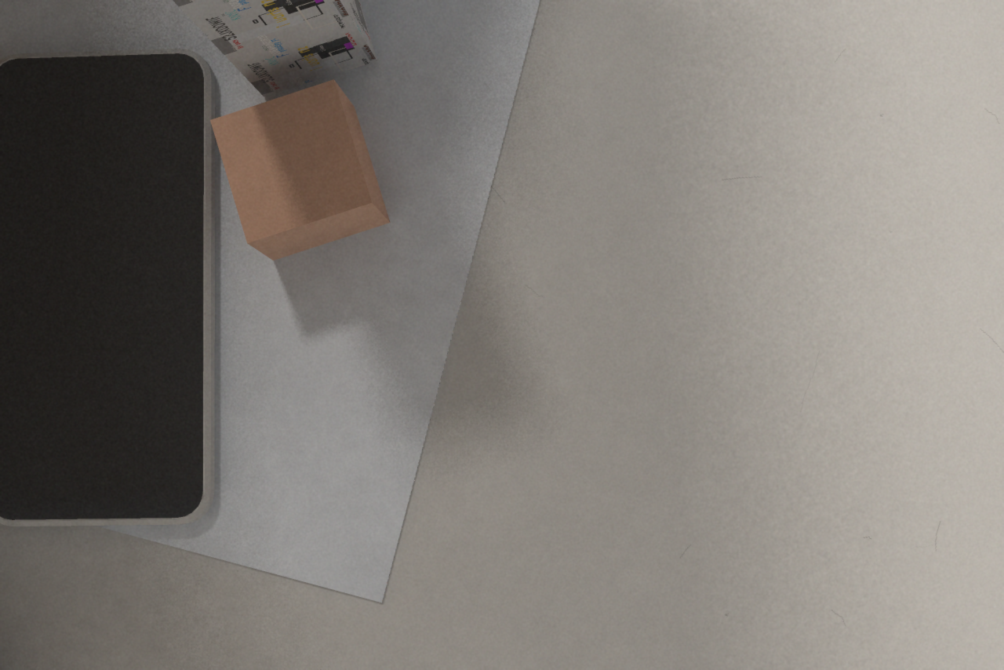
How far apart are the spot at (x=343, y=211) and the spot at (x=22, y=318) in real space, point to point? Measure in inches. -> 4.4 inches
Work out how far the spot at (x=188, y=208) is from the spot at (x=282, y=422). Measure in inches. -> 2.8 inches
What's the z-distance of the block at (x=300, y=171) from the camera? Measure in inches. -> 22.2 inches
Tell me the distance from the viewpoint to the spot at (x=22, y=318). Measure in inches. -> 23.5 inches
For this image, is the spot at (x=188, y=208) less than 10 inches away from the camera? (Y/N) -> N
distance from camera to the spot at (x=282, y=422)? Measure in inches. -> 23.4 inches
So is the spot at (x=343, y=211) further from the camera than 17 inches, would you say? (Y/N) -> Y
